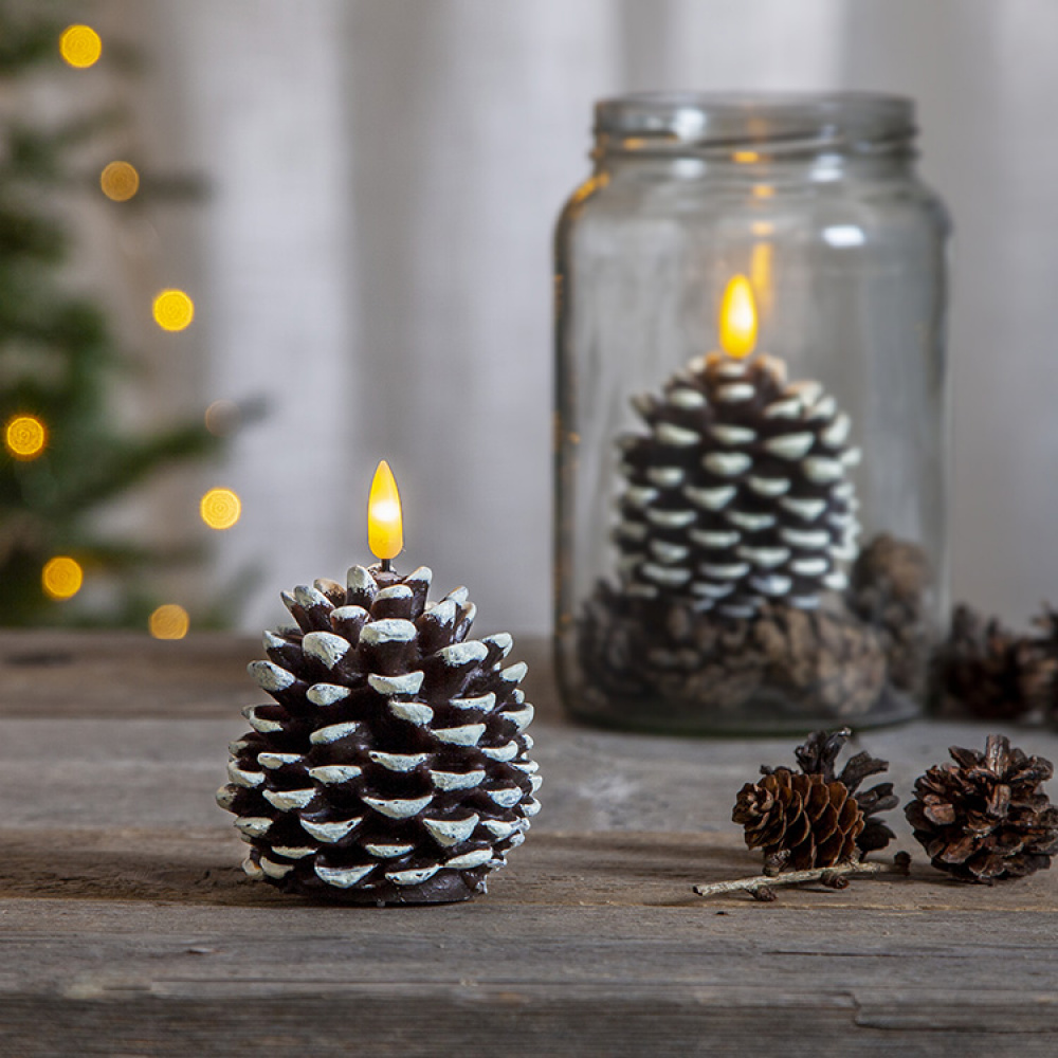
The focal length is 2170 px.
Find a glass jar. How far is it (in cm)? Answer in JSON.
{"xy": [735, 438], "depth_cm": 64.5}
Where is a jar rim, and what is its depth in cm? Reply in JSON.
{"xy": [756, 117], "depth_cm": 66.5}
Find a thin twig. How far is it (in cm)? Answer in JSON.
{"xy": [804, 876], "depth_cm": 49.4}
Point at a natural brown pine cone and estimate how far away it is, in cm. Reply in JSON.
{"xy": [816, 808], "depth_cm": 49.8}
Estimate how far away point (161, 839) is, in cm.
53.8
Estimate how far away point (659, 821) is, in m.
0.56
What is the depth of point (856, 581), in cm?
66.6
